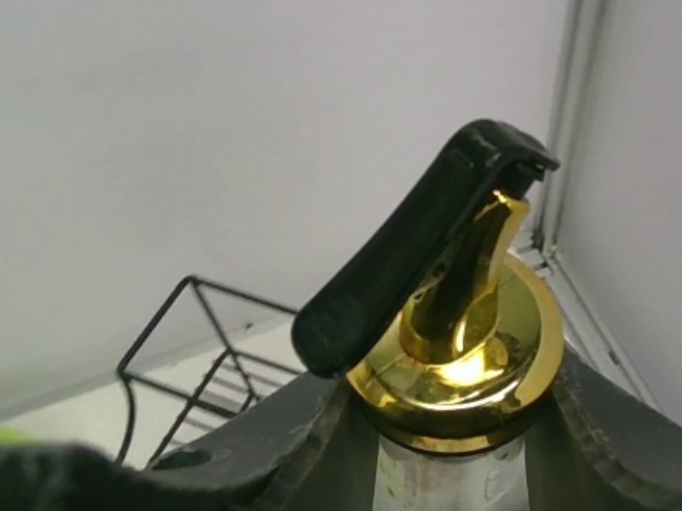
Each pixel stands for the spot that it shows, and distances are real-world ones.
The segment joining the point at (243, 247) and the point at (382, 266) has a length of 0.608 metres.
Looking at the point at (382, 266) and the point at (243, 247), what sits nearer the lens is the point at (382, 266).
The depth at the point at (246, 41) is 0.516 metres.
